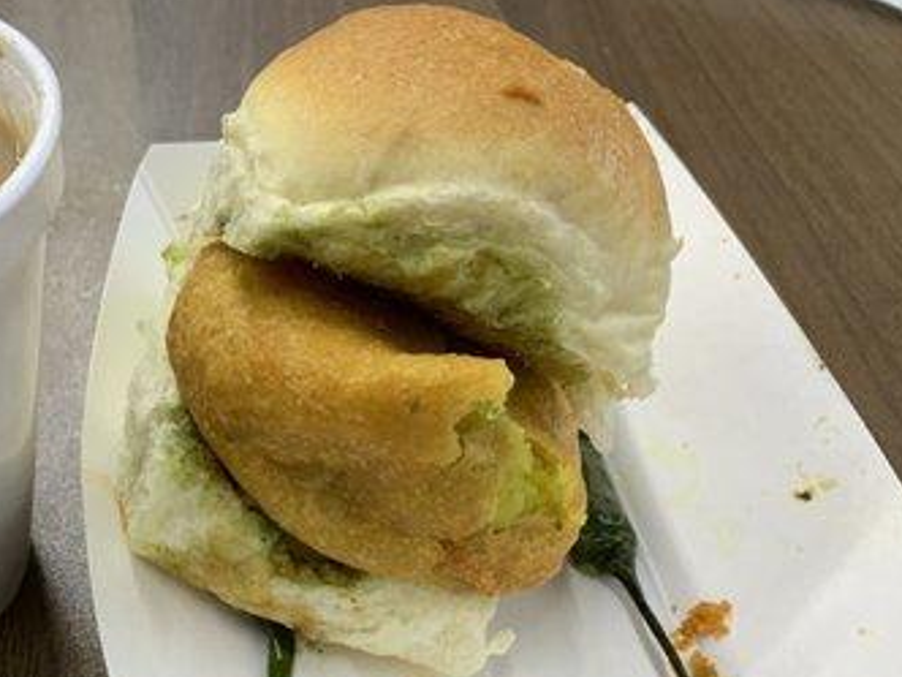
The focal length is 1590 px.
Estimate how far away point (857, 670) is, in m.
0.259
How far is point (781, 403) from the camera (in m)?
0.299
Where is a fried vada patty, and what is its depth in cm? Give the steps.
Position in the image: (376, 428)
Opposite edges: (175, 308), (571, 542)
Span in the image = √((571 − 175)² + (542 − 308)²) = 460 px
True span ≈ 7.5 cm
Depth = focal length × true span / span in the image = 1590 × 7.5 / 460 = 25.9 cm
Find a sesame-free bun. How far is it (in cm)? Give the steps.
Position in the image: (457, 186)
Opposite edges: (251, 88), (664, 289)
Span in the image = √((664 − 251)² + (289 − 88)²) = 459 px
True span ≈ 7.3 cm
Depth = focal length × true span / span in the image = 1590 × 7.3 / 459 = 25.3 cm
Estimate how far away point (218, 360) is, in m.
0.260
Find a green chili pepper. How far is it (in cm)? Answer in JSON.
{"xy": [620, 556], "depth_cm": 28.8}
